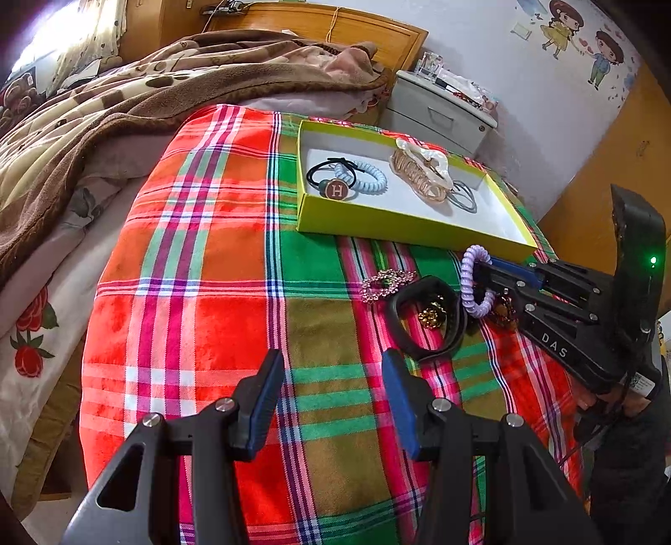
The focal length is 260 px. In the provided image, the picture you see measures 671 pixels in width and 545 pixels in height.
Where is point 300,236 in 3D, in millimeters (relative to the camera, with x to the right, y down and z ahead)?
(-23, -38, 184)

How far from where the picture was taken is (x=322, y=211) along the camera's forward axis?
0.172 m

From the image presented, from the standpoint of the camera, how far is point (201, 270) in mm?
147

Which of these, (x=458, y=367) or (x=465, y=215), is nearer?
(x=458, y=367)

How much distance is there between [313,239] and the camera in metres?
0.187

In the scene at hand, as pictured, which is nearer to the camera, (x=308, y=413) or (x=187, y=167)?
(x=308, y=413)

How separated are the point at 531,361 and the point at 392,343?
6.13 inches

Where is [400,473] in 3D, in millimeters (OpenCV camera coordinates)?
(38, 102, 112)

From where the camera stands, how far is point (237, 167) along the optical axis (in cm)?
21.2

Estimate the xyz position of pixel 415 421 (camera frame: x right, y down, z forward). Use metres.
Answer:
(0.027, 0.042, 0.071)

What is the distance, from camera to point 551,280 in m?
0.153

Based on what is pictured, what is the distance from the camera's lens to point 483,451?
6.2 centimetres

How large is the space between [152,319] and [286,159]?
198 millimetres

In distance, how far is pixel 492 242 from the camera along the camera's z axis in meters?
0.213

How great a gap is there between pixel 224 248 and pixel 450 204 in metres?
0.248

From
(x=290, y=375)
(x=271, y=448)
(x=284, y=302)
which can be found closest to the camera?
(x=271, y=448)

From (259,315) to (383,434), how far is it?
0.316ft

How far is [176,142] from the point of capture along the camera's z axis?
0.723ft

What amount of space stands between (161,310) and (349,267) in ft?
0.414

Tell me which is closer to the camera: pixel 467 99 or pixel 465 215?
pixel 465 215

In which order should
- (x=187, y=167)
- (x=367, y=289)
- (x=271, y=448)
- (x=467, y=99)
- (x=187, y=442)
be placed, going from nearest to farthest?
(x=187, y=442), (x=271, y=448), (x=367, y=289), (x=187, y=167), (x=467, y=99)

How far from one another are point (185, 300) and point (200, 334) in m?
0.024

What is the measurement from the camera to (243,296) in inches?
5.72
